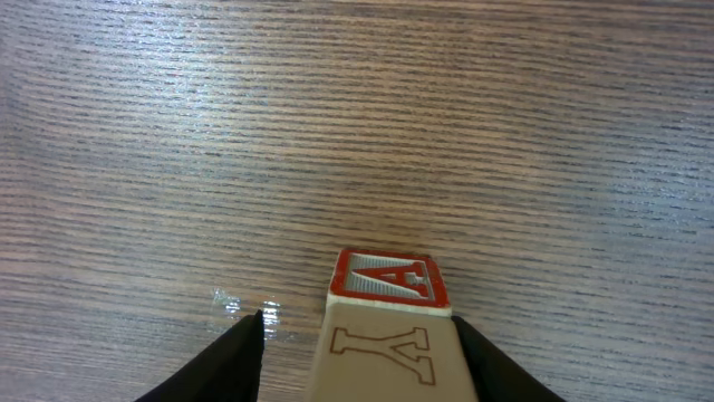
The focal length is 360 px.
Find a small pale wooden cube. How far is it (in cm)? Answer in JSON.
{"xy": [391, 359], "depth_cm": 7.0}
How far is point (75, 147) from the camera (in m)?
0.11
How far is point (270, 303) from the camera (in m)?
0.12
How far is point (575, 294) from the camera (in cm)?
11.3
